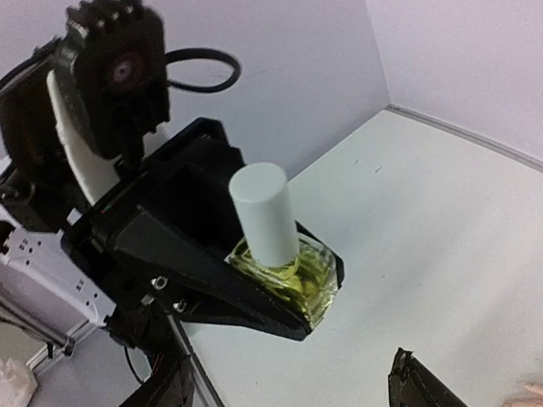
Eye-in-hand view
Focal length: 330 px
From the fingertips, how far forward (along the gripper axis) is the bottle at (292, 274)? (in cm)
2.3cm more.

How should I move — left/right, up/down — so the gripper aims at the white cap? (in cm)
About 0.9cm left and 4.9cm up.

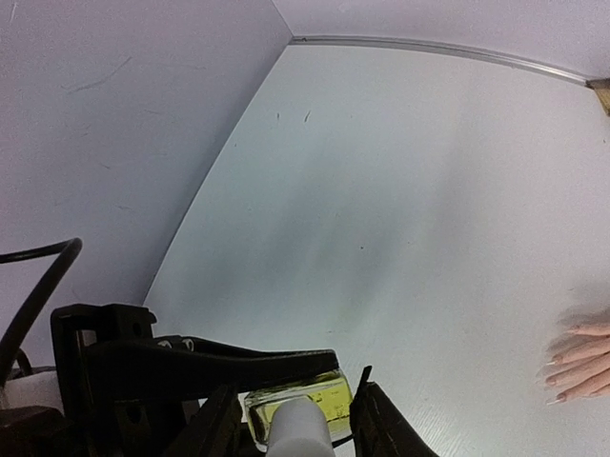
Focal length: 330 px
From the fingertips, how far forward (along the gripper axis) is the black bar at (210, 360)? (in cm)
0.8cm more.

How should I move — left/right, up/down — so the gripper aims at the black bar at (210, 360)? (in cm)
About 3.1cm left and 0.5cm up.

